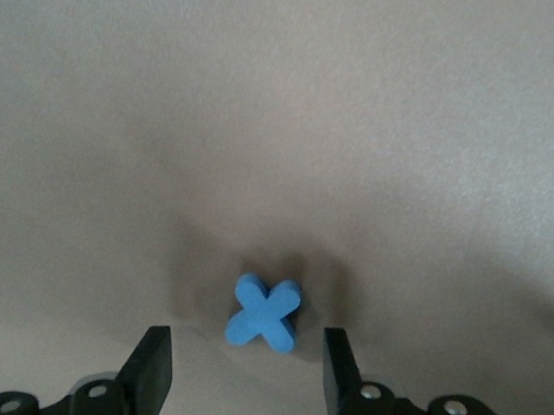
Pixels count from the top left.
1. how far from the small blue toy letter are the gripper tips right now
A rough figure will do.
Distance is 3 cm.
